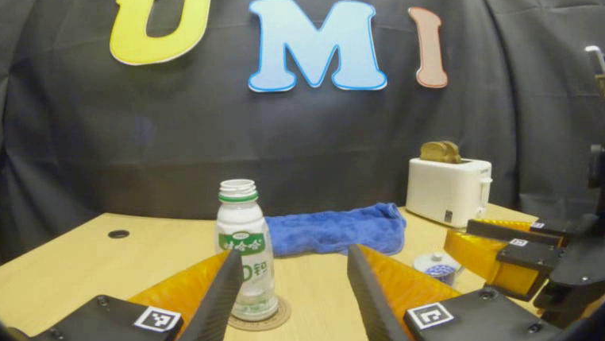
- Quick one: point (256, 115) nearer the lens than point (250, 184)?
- nope
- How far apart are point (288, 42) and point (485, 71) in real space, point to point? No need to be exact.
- Approximately 78 cm.
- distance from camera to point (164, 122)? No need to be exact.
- It's about 55 cm away.
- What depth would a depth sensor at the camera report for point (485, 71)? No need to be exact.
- 72 cm.
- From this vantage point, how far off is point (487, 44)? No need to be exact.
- It's roughly 71 cm from the lens.
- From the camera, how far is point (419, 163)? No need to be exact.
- Estimated at 62 cm.
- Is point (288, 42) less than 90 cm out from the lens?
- yep
